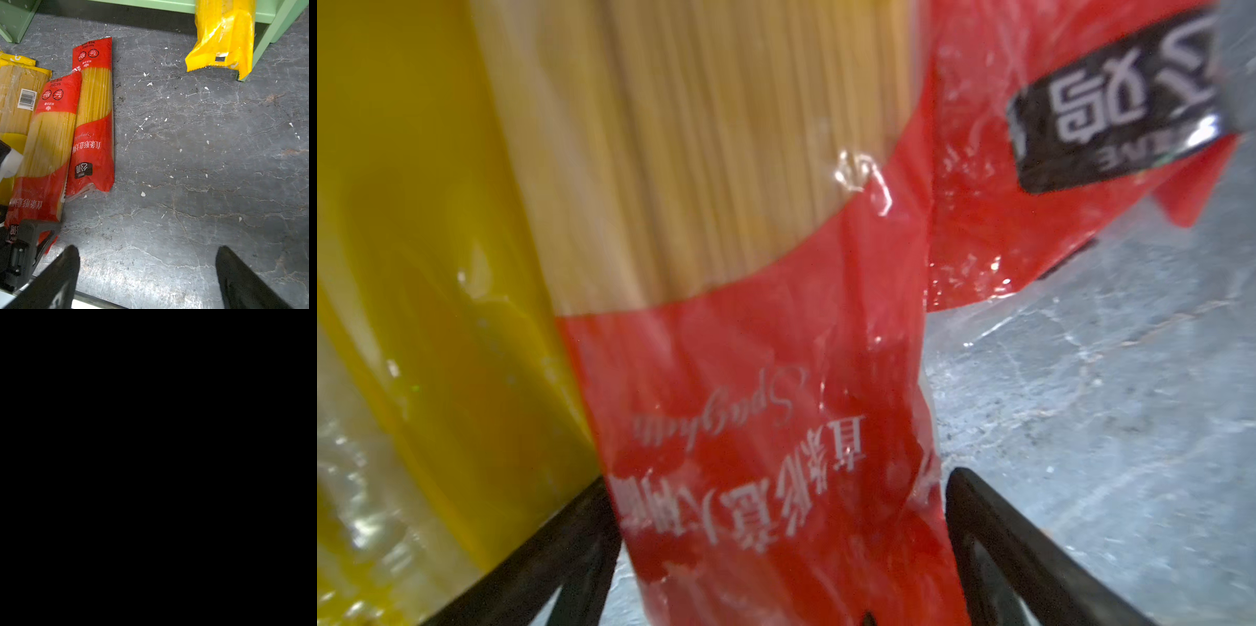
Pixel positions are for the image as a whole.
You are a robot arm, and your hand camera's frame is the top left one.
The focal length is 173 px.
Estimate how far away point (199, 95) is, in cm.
33.3
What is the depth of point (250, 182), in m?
0.286
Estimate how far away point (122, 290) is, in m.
0.255
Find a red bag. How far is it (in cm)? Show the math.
Pixel: (51, 139)
Edges: (24, 149), (70, 159)
Apparent size = √((70 − 24)² + (159 − 149)²) = 47 px
True size ≈ 7.3 cm
Distance = focal length × true size / apparent size = 173 × 7.3 / 47 = 26.9 cm
